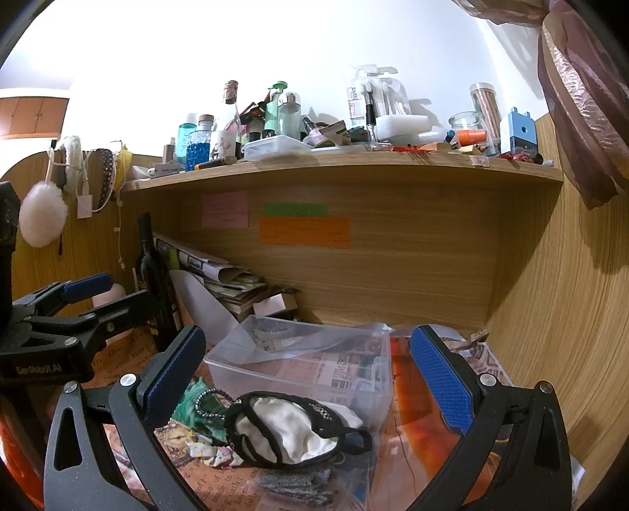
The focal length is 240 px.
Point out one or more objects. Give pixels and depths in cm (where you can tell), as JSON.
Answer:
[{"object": "dark wine bottle", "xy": [151, 283], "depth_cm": 40.0}, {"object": "clear plastic box", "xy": [298, 365]}]

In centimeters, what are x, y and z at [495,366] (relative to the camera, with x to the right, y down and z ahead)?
(34.2, 19.4, 31.3)

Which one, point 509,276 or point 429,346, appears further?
point 509,276

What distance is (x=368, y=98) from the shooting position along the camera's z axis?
37.0 cm

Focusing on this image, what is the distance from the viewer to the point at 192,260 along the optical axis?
18.27 inches

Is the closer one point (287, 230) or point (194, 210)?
point (287, 230)

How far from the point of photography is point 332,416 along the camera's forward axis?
8.71 inches

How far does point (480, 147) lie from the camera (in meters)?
0.215

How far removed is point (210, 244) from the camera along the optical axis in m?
0.606

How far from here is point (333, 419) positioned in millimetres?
217

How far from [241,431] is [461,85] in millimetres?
703

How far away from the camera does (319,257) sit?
1.694 feet

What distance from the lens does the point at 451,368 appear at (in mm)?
72

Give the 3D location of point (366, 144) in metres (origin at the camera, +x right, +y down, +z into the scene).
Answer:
(0.067, -0.134, 0.251)

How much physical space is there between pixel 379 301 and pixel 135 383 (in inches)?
18.91

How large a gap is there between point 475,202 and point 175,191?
26.56 inches

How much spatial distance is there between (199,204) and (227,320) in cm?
32.8

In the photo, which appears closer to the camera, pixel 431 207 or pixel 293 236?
pixel 431 207
